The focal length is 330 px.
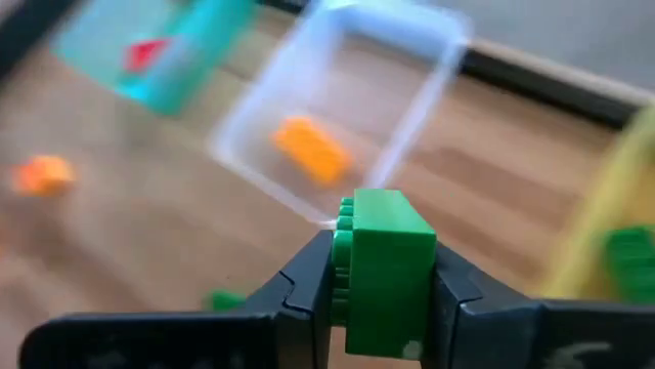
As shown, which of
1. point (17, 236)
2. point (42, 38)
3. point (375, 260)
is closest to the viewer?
point (375, 260)

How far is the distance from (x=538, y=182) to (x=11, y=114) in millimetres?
582

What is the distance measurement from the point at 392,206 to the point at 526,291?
19.7 cm

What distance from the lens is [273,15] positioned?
37.8 cm

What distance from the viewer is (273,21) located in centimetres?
37.5

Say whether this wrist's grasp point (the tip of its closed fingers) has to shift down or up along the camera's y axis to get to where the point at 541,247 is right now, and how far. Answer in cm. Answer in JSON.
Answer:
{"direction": "down", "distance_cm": 2.8}

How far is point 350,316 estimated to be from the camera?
78mm

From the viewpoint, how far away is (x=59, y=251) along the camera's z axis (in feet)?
1.06

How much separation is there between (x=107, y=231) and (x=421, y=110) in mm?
322

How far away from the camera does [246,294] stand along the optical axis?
10.91 inches

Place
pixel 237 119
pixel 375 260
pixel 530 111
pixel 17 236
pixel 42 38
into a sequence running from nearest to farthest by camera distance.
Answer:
pixel 375 260 → pixel 237 119 → pixel 530 111 → pixel 17 236 → pixel 42 38

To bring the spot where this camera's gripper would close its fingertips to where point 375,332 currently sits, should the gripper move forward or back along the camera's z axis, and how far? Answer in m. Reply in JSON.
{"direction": "back", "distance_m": 0.031}

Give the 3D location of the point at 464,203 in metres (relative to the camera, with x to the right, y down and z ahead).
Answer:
(0.106, 0.015, 0.270)

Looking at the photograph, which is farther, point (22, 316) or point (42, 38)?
point (42, 38)

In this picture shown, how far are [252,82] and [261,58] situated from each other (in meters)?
0.03

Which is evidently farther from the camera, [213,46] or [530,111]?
[213,46]

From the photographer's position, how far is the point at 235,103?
34.6 centimetres

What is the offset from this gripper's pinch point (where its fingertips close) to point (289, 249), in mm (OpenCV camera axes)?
(-49, 36, 174)

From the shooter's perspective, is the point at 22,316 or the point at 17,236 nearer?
the point at 22,316

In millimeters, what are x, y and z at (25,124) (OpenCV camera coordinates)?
(-369, -72, 393)

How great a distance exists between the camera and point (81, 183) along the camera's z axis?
34.7cm

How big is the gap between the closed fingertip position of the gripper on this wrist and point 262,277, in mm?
194

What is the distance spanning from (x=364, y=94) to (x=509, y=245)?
0.594ft

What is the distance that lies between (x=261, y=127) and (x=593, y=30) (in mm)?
311

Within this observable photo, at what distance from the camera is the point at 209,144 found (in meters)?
0.34

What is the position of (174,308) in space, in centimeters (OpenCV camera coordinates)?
(-13.7, 10.5, 28.4)

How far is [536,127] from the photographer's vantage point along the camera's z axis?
279mm
